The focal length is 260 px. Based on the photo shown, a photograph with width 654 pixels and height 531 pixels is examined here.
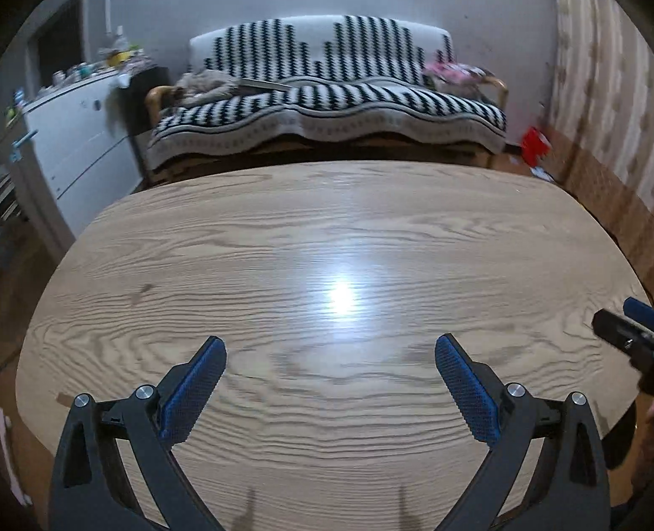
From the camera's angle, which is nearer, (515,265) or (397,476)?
(397,476)

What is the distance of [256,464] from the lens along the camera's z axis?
0.468 ft

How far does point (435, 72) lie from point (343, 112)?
757 mm

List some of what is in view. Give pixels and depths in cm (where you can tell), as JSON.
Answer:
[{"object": "white cabinet", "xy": [82, 134]}, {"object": "wooden table", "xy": [200, 252], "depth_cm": 29.8}, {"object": "sofa", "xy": [327, 105], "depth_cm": 84.6}]

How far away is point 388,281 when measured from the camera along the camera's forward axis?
0.854 ft

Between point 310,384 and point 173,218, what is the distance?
329mm

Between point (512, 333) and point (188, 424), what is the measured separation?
0.27 metres

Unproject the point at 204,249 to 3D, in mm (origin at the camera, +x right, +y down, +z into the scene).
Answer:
(-156, -20, 303)

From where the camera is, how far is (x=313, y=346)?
213 millimetres

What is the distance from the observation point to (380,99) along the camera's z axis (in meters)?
0.85

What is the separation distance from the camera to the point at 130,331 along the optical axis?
0.22 metres

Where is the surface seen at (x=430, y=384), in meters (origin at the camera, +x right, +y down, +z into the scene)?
(0.084, 0.098, 0.183)

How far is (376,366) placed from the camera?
19.8 cm

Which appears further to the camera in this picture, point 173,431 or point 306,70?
point 306,70

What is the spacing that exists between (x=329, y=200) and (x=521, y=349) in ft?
1.02

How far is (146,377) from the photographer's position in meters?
0.18

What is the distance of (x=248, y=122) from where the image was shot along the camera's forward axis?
83.7cm

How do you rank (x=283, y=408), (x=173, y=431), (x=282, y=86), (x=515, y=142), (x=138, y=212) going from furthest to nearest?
(x=515, y=142) > (x=282, y=86) > (x=138, y=212) > (x=283, y=408) > (x=173, y=431)
